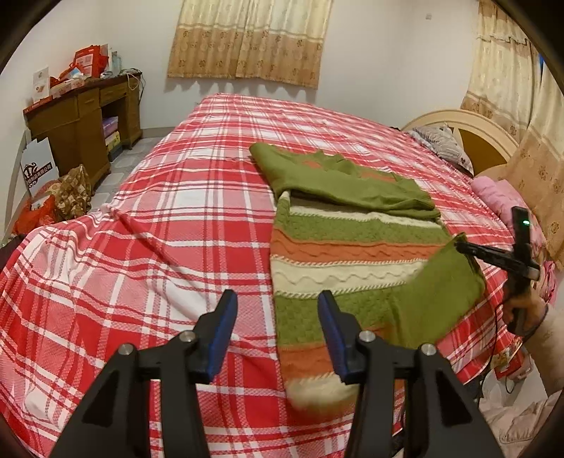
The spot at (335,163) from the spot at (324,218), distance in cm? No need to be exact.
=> That's roughly 23 cm.
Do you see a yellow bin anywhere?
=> no
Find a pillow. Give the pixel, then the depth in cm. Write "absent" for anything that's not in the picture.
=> (441,141), 116 cm
